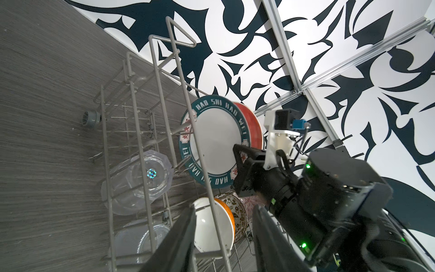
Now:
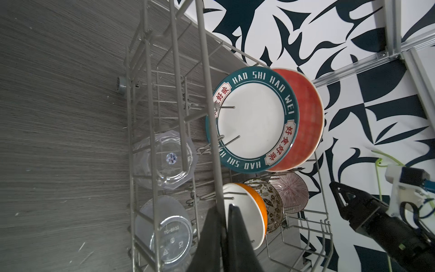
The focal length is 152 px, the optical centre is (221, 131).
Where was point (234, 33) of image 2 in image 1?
[188, 76]
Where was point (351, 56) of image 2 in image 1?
[275, 93]
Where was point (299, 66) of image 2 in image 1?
[242, 101]
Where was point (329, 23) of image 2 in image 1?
[257, 71]
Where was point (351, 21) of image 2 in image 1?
[270, 71]
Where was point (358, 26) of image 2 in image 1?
[274, 74]
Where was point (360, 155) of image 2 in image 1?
[295, 164]
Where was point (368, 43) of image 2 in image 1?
[283, 85]
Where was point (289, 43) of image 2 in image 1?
[232, 84]
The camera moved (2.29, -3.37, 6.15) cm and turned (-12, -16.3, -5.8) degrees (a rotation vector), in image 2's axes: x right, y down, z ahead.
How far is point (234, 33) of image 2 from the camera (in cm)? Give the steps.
Match in image 1: (188, 76)
Lens distortion: small, but non-square pixels can throw off triangulation
Estimated depth ≈ 52.5 cm
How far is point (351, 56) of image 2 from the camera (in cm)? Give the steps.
Match in image 1: (275, 93)
Lens distortion: small, but non-square pixels can throw off triangulation
Estimated depth ≈ 62.8 cm
